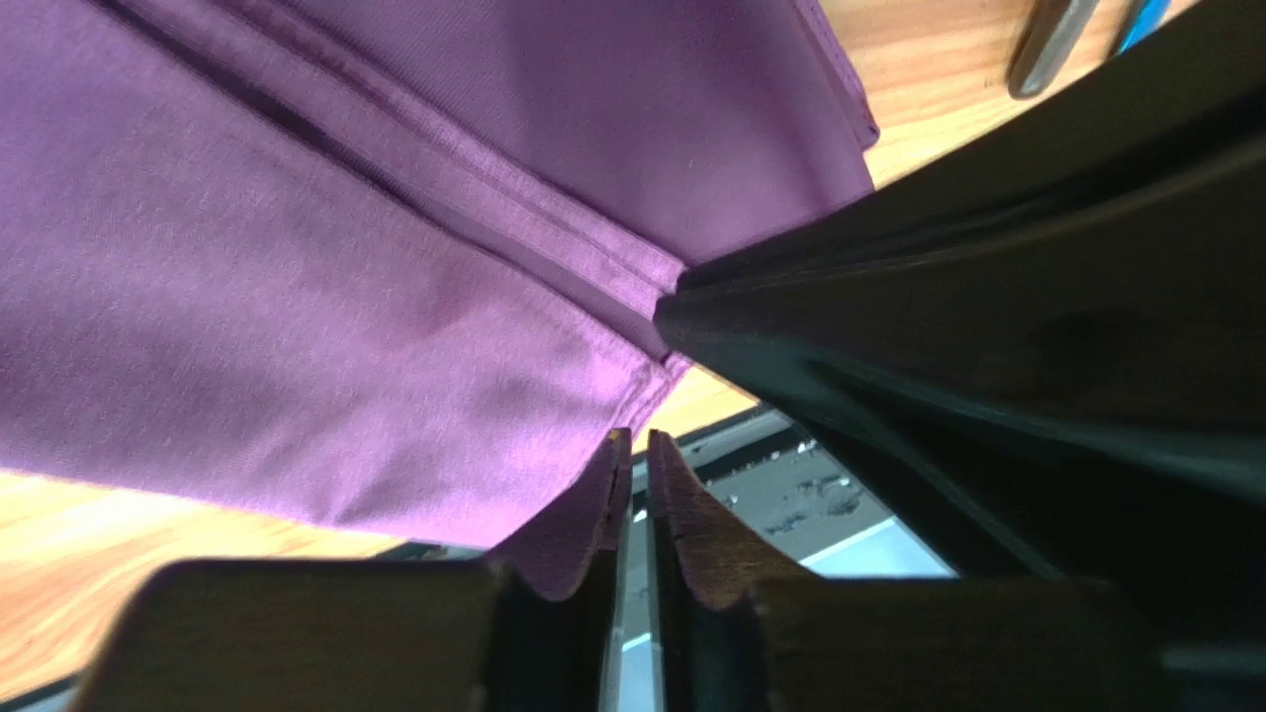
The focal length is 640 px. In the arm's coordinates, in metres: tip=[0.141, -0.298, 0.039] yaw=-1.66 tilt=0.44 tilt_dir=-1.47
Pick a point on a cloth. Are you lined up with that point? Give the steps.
Cloth: at (362, 206)
Where the gripper would land: (601, 378)
Gap right in the picture: about -0.041 m
Gap up in the picture: about 0.056 m
Picture right, in the arm's axes = (cos(yaw), sin(yaw)) = (cos(-1.66), sin(-1.66)) = (-0.089, -0.996)
Picture up, in the arm's axes = (-sin(yaw), cos(yaw)) = (0.996, -0.089)
Move = gap right * picture right + gap up * picture up = -0.041 * (-0.089, -0.996) + 0.056 * (0.996, -0.089) = (0.059, 0.036) m
New position = tip + move = (0.141, -0.298) + (0.059, 0.036) = (0.200, -0.262) m
Length of the move = sqrt(0.059^2 + 0.036^2) = 0.069 m
Lined up (within 0.02 m)? 0.069 >= 0.02, so no
